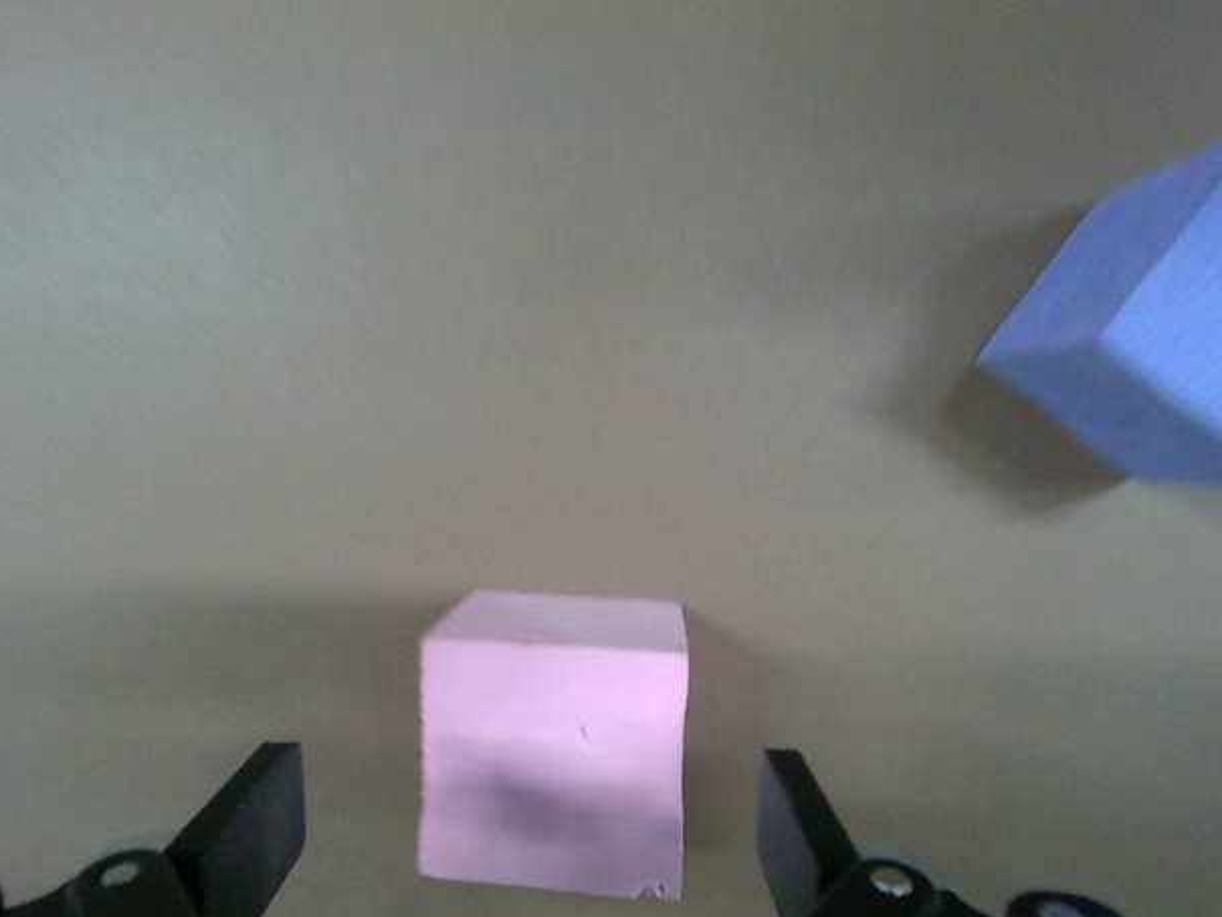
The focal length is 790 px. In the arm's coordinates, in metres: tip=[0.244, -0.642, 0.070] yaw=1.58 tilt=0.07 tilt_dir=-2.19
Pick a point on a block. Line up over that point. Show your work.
Block: at (556, 695)
Going straight down, the gripper lands at: (542, 755)
Error right in the picture ≈ 0.004 m
Error up in the picture ≈ 0.014 m
Picture right, in the arm's axes = (cos(yaw), sin(yaw)) = (cos(1.58), sin(1.58)) = (-0.009, 1.000)
Picture up, in the arm's axes = (-sin(yaw), cos(yaw)) = (-1.000, -0.009)
Move = error right * picture right + error up * picture up = 0.004 * (-0.009, 1.000) + 0.014 * (-1.000, -0.009) = (-0.014, 0.004) m
New position = tip + move = (0.244, -0.642) + (-0.014, 0.004) = (0.230, -0.638) m
Distance to move = sqrt((-0.014)^2 + 0.004^2) = 0.015 m
Lined up before the move (within 0.02 m)? 0.015 < 0.02, so yes
